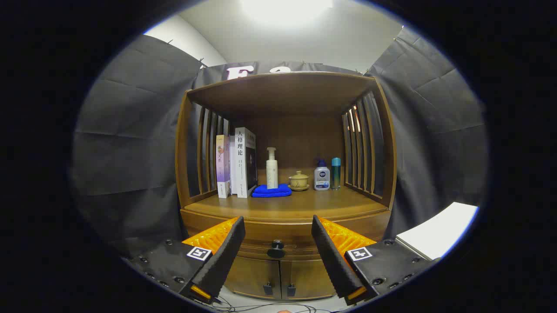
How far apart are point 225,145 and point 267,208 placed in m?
0.270

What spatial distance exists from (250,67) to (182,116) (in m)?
1.233

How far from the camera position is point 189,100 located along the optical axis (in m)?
0.330

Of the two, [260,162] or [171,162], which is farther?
[171,162]

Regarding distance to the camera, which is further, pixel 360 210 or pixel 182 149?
pixel 182 149

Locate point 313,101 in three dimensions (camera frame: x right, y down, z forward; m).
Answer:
(0.115, -0.254, 0.468)

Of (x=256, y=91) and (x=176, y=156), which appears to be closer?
(x=176, y=156)

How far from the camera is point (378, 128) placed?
39.85 inches

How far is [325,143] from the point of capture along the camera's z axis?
619mm

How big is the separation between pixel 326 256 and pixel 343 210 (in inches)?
9.76

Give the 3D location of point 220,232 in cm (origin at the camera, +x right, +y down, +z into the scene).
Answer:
(-5.5, 7.3, 10.6)

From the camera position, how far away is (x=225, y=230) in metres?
0.112

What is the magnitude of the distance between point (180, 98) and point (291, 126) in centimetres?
98.4

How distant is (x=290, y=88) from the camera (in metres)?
0.374

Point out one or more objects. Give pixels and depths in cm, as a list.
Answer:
- small white bottle (321, 176): 52.4 cm
- white pump bottle (271, 167): 52.6 cm
- countertop stand books (237, 163): 45.2 cm
- wooden cabinet (285, 208): 34.4 cm
- blue cloth (274, 192): 46.4 cm
- lidded tea bowl (299, 180): 52.6 cm

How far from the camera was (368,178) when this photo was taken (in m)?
0.389

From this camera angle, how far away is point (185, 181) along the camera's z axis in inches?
12.77

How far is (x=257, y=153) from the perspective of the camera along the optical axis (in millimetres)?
642
